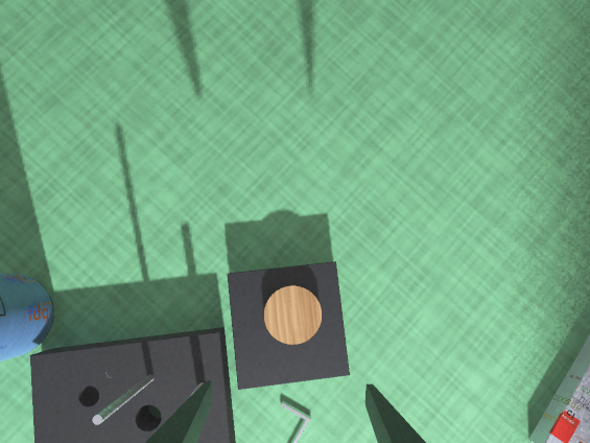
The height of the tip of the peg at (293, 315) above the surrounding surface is 9 millimetres.
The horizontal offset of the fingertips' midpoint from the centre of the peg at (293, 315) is 26 millimetres.
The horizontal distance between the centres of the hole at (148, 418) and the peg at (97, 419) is 23 millimetres.
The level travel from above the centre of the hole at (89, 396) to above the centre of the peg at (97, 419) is 37 millimetres.
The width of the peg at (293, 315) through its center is 35 millimetres.
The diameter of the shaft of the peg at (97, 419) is 4 millimetres.
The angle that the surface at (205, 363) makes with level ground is 0 degrees.
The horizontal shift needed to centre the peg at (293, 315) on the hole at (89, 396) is 130 millimetres.
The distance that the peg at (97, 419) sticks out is 61 millimetres.
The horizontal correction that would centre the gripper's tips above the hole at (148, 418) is 88 millimetres.
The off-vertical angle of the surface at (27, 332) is 0 degrees.
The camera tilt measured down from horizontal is 80 degrees.
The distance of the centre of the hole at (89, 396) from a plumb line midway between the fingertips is 118 millimetres.
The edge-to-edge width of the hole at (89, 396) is 12 millimetres.
